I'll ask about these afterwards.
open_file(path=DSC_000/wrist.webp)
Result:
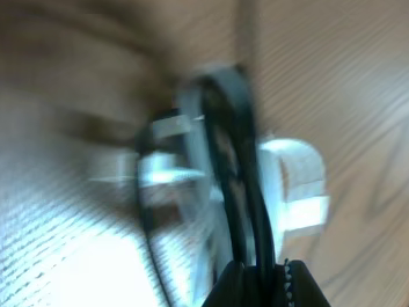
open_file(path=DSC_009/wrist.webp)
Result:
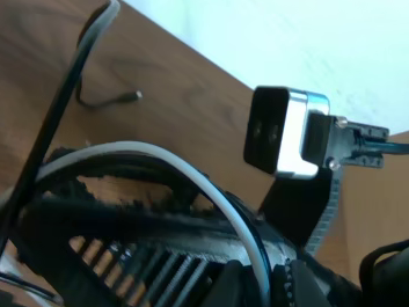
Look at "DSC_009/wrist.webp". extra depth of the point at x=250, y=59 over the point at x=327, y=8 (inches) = 5
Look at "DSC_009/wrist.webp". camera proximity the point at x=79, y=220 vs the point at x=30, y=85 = point at x=79, y=220
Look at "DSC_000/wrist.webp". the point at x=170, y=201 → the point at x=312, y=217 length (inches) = 5
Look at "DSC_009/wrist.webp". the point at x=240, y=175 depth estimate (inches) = 25
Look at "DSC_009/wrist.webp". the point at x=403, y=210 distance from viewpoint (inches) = 32
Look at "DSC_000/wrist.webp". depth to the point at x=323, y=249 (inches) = 11
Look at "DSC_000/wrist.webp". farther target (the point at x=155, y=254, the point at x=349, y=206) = point at x=349, y=206
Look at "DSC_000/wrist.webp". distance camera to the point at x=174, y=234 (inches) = 9
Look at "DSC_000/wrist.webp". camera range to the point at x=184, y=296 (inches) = 9
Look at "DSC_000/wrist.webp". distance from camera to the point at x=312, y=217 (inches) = 11
